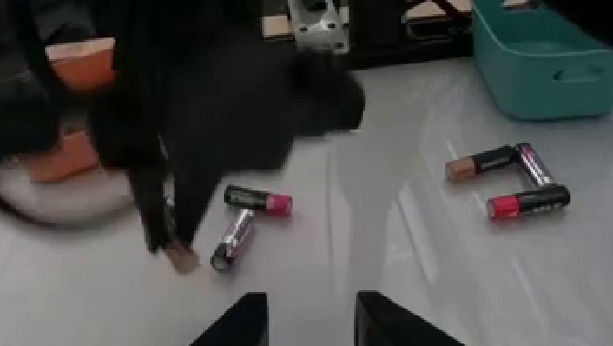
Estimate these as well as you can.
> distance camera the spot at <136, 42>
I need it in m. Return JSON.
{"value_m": 0.218}
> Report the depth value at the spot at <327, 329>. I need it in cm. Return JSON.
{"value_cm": 30.8}
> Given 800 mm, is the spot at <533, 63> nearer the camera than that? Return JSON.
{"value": true}
